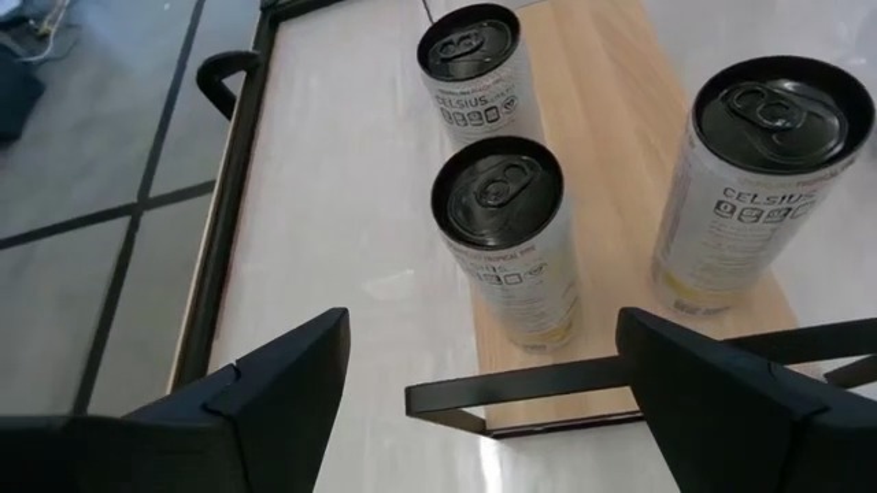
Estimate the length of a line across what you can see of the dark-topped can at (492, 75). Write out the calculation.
Physical size: about 5.2 cm
Edge pixels: (429, 88), (530, 68)
Apparent size = sqrt((530 - 429)^2 + (88 - 68)^2) = 103 px
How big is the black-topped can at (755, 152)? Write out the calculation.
Physical size: about 13.8 cm
Edge pixels: (653, 280), (827, 63)
Apparent size = sqrt((827 - 653)^2 + (280 - 63)^2) = 278 px
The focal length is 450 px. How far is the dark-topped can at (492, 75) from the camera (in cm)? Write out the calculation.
Depth = focal length * physical size / apparent size = 450 * 5.2 / 103 = 22.7 cm
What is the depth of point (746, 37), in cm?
39.8
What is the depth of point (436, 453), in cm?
32.0
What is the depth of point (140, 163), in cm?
210.3
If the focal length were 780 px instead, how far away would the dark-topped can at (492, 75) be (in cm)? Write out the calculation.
Depth = focal length * physical size / apparent size = 780 * 5.2 / 103 = 39.4 cm
